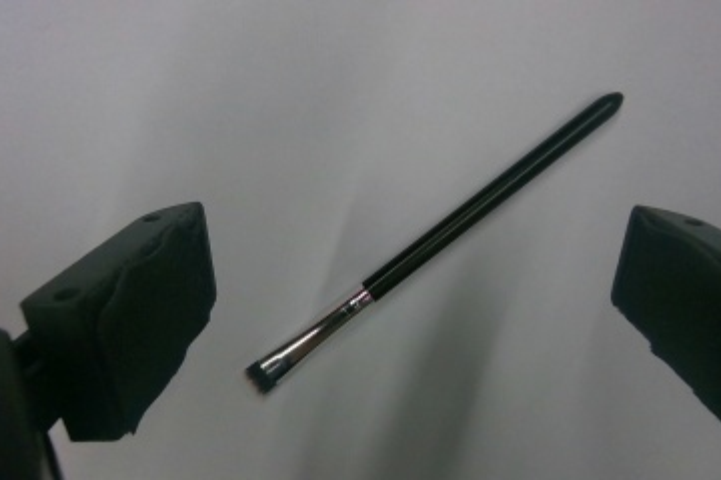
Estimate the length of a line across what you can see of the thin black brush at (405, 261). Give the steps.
Real size ≈ 15.1 cm
Opposite edges: (253, 383), (617, 92)
Size in the image = √((617 - 253)² + (383 - 92)²) = 466 px
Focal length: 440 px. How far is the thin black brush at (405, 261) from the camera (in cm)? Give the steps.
Depth = focal length × real size / size in the image = 440 × 15.1 / 466 = 14.3 cm
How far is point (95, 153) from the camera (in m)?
0.142
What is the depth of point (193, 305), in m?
0.077
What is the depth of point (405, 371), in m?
0.139
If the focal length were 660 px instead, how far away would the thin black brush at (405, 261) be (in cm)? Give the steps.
Depth = focal length × real size / size in the image = 660 × 15.1 / 466 = 21.4 cm
